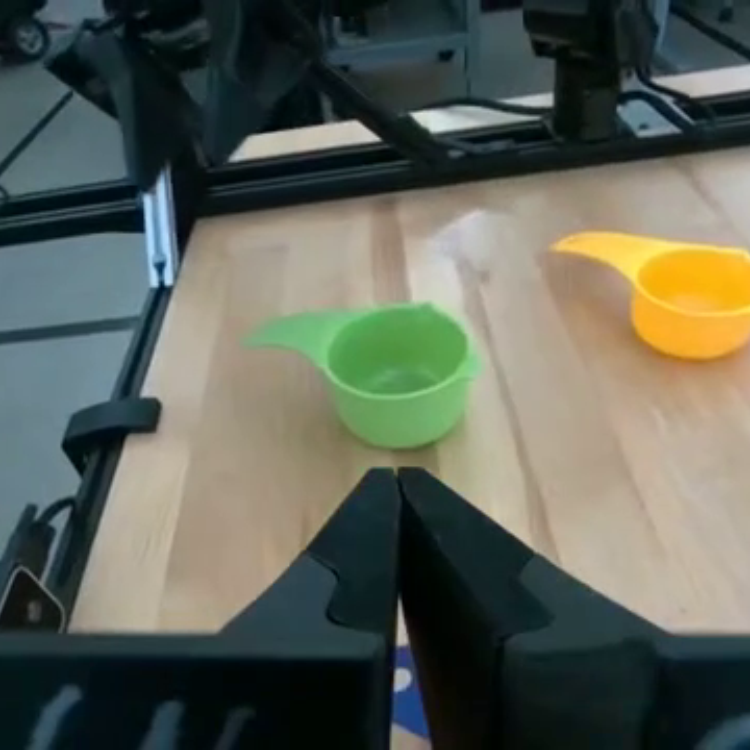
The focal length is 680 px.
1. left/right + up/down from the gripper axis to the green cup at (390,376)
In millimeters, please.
24 mm to the right and 79 mm down
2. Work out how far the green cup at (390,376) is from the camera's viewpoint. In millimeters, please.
about 386 mm
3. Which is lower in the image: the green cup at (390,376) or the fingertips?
the fingertips
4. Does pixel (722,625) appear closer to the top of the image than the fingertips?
no
